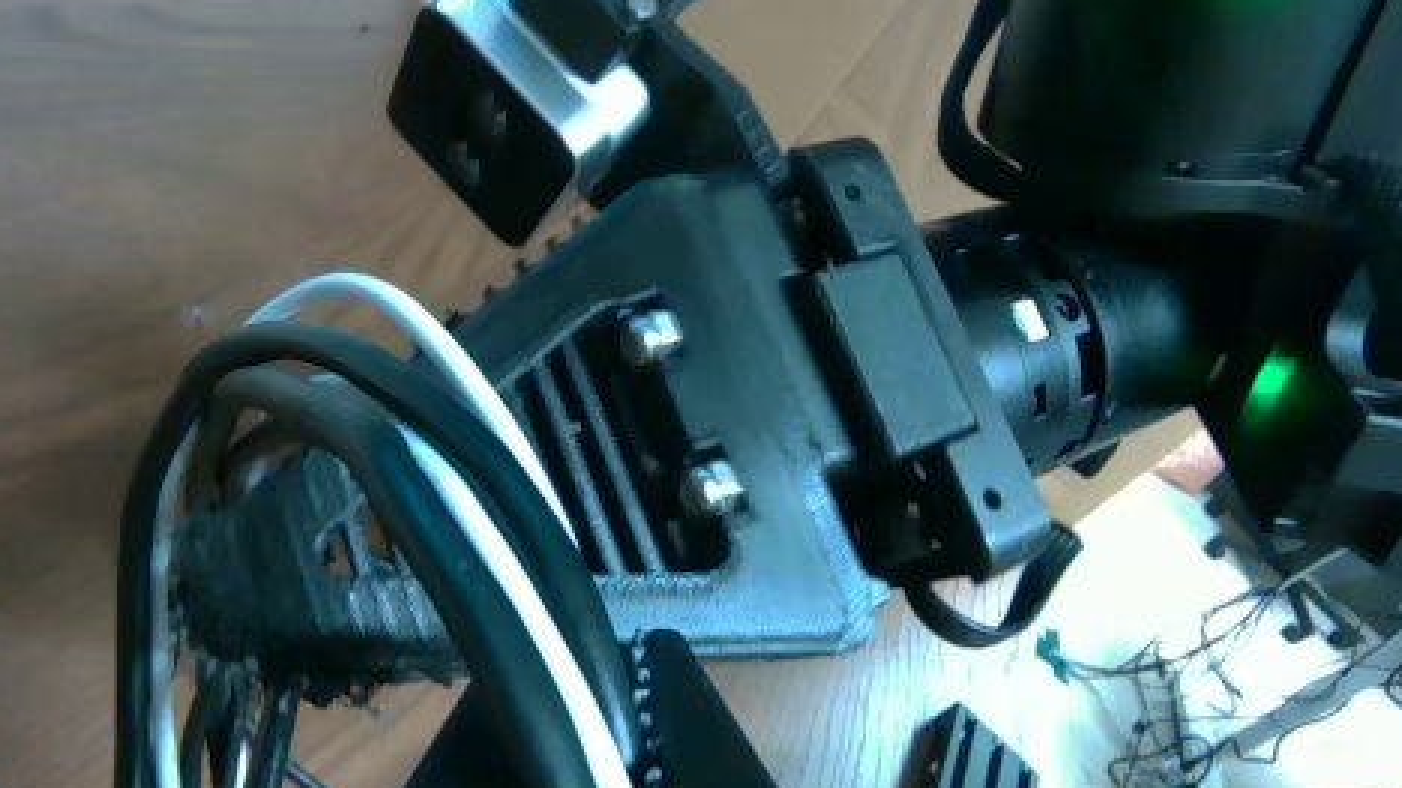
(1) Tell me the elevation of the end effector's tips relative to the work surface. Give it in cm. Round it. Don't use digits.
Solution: twenty-seven centimetres
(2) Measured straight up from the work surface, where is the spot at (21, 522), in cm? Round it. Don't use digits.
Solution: zero centimetres
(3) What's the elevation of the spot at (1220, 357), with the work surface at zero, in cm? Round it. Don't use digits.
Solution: thirty-one centimetres
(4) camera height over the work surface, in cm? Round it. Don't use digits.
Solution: thirty-five centimetres
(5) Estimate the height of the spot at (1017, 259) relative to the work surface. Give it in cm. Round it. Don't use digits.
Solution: thirty centimetres
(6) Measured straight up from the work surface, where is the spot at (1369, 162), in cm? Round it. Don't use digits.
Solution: thirty-five centimetres
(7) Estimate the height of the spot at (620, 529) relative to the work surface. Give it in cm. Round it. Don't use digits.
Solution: twenty-seven centimetres
